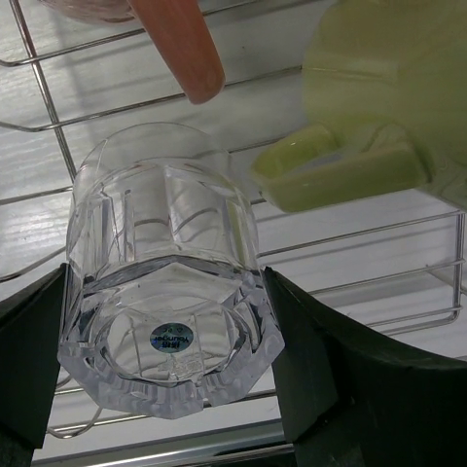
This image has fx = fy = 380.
Can you tell how far the yellow-green mug is from the camera? (in inches) Round it.
4
How far should the hand move laterally to line up with the rack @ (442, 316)? (in inches) Round it.
right 7
Relative to the hand, does the yellow-green mug fall on the left or right?
right
